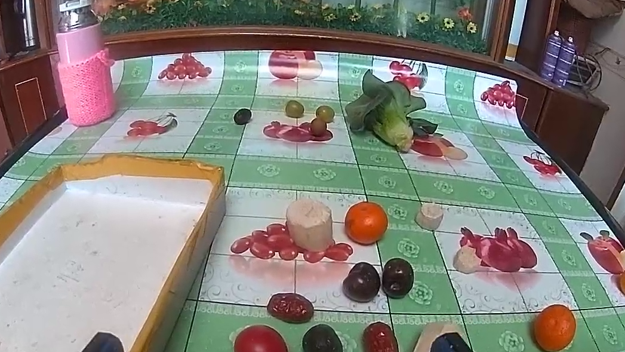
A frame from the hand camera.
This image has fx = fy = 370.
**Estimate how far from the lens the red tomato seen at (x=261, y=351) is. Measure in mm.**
Its depth is about 194 mm.

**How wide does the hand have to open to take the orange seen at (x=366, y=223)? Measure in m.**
Something like 0.036 m.

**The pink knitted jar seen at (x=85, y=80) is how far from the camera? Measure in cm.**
Close to 42.8 cm.

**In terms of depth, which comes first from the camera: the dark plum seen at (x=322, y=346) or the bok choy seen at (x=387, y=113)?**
The dark plum is the nearer one.

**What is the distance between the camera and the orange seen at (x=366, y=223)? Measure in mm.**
Roughly 284 mm from the viewpoint.

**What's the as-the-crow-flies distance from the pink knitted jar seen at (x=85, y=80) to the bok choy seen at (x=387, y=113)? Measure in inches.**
That's roughly 16.0 in.

